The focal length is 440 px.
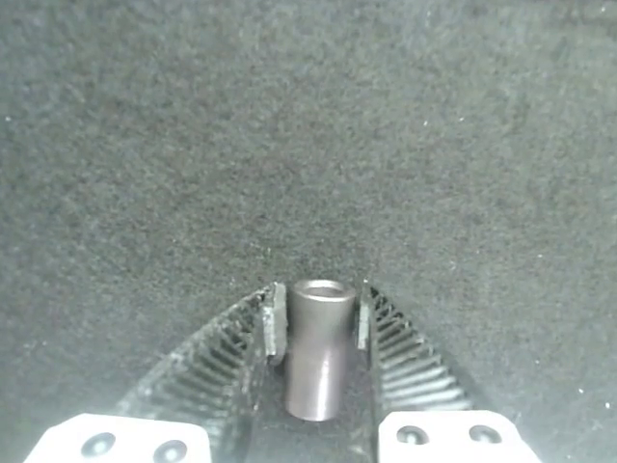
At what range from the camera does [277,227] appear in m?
0.129

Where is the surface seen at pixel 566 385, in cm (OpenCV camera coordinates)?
(8.3, 5.1, 14.0)

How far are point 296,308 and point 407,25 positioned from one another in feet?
0.268

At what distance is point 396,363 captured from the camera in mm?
93

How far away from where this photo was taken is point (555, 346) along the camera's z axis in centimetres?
13.7

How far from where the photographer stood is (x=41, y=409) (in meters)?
0.139

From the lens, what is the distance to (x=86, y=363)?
136 millimetres

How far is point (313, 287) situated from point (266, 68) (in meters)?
0.062

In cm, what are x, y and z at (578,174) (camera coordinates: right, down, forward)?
(7.9, -1.5, 12.7)

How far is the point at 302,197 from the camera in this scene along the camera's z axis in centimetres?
12.7

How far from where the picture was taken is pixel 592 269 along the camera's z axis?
132 mm

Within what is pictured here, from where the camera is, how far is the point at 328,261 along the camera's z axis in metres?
0.131

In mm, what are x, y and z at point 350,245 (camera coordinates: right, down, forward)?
(14, 6, 130)

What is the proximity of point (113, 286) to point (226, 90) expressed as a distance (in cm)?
6.7

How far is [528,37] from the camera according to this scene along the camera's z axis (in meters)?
0.119

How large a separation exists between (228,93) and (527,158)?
0.087 meters

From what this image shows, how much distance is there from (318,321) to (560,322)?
0.256ft

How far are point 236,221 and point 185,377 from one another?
5.0 cm
